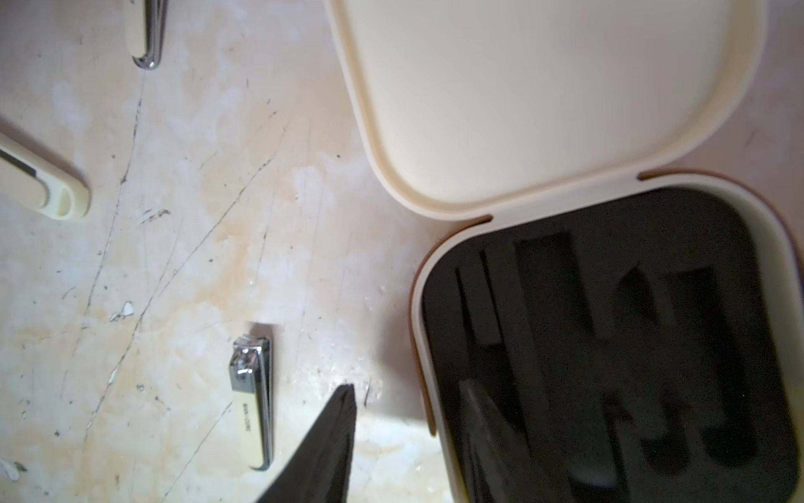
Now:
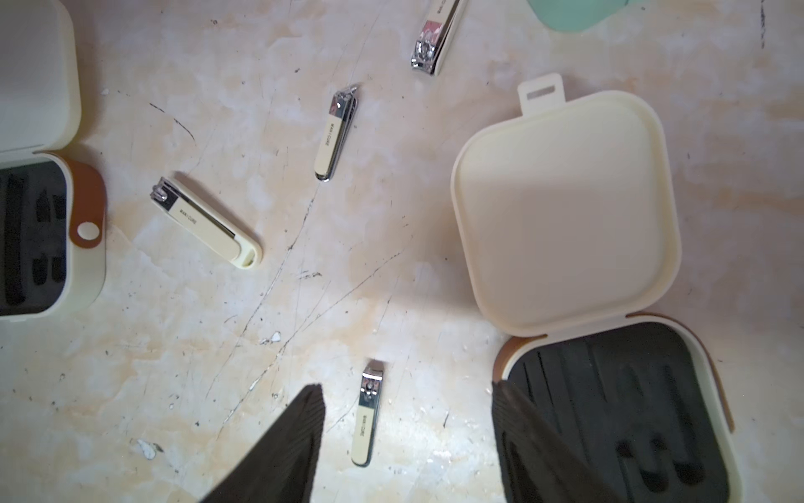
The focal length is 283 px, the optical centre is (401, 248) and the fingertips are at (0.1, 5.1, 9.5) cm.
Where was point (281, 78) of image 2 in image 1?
out of view
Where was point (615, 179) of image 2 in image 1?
out of view
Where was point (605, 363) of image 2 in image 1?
[595, 268]
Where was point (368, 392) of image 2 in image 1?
[239, 371]
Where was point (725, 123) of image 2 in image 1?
out of view
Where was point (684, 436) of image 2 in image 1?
[724, 386]
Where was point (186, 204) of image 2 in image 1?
out of view
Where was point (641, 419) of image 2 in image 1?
[649, 360]
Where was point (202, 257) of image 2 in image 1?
[18, 215]
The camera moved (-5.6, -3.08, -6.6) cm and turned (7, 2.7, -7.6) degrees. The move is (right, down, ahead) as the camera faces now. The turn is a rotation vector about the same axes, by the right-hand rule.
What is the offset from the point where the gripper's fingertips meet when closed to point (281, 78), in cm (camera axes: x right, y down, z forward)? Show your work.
In image 1: out of view, so can't triangulate
Estimated depth ~ 20.9 cm
Right of the camera ~ -9.0 cm
Down from the camera ~ -11.7 cm
Offset = (right, down, depth) - fingertips = (-9.0, -11.7, 20.9) - (0.1, 5.1, 9.5) = (-9.1, -16.8, 11.4) cm
Between the fingers? no
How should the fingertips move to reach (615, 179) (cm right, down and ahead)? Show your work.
In image 1: out of view, so can't triangulate
Estimated depth ~ 16.8 cm
Right of the camera ~ 12.7 cm
Down from the camera ~ -3.8 cm
Offset = (right, down, depth) - fingertips = (12.7, -3.8, 16.8) - (0.1, 5.1, 9.5) = (12.6, -8.9, 7.3) cm
Between the fingers? no
